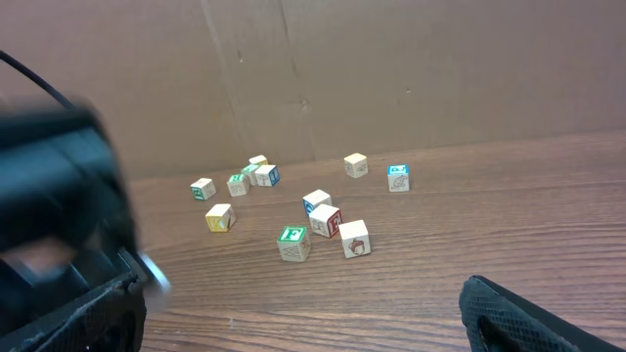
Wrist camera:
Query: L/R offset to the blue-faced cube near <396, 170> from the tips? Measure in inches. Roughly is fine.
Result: right 5 in
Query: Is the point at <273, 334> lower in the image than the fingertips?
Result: yes
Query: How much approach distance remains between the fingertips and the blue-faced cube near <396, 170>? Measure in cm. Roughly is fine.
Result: 37 cm
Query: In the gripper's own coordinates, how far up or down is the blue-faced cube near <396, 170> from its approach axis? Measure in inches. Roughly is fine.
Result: down 5 in
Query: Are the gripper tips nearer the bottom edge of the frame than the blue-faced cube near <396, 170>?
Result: yes
